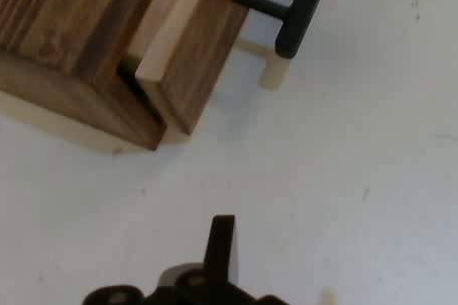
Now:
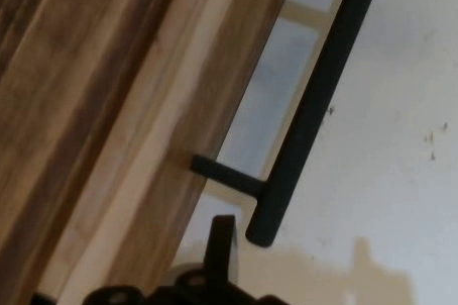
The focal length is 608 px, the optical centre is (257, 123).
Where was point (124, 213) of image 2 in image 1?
out of view
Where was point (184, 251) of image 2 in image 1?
[219, 89]
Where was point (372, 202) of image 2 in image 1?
[370, 51]
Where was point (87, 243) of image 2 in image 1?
[163, 19]
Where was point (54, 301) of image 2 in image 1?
[140, 58]
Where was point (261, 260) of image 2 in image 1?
[281, 94]
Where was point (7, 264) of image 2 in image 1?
[109, 19]
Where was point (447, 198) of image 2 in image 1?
[429, 46]
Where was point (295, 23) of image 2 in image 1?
out of view
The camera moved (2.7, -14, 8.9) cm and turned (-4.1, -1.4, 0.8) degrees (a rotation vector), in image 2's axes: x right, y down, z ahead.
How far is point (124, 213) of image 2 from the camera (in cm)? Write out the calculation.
Match in image 1: out of view, so can't triangulate
Depth: about 27.2 cm
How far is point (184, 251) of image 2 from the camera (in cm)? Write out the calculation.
Match in image 1: (219, 89)
Lens distortion: small
With the camera's turn undone = (219, 89) rotated by (4.1, 1.4, -0.8) degrees = (233, 46)
Disparity in y = 46 - 251 = -205 px
Pixels from centre = 46 - 123 = -77 px
Depth = (focal length * move down - pixels from centre * move ahead) / disparity = (608 * (-14) - (-77) * 8.9) / (-205) = (-8512 - (-685.3)) / (-205) = -7826.7 / (-205) = 38.2 cm
